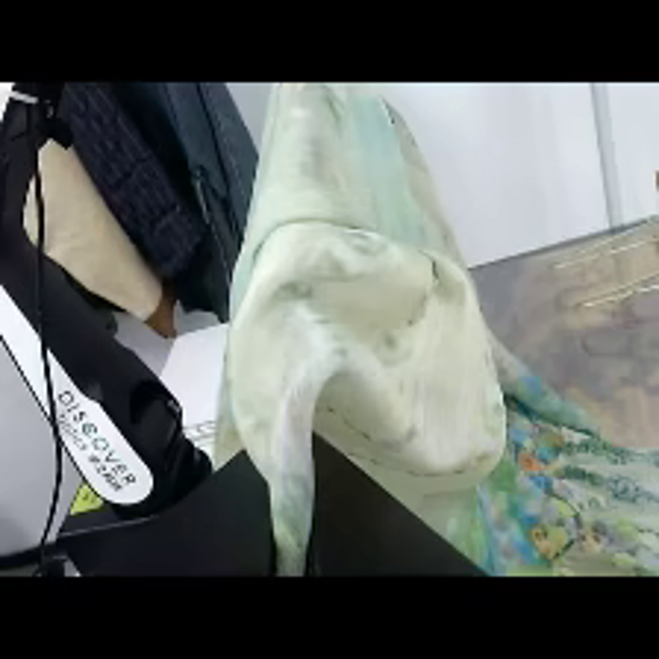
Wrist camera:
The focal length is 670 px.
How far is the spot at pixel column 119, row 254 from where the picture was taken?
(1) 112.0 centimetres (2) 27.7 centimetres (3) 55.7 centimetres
(1) 112.0 centimetres

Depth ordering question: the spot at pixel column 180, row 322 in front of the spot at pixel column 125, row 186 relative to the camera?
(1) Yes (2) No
(2) No

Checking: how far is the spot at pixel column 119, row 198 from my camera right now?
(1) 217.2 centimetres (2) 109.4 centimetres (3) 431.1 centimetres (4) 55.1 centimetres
(2) 109.4 centimetres

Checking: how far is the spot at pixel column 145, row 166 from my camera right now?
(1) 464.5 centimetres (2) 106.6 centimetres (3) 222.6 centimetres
(2) 106.6 centimetres

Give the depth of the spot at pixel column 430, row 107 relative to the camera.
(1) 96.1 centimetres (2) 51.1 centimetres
(1) 96.1 centimetres

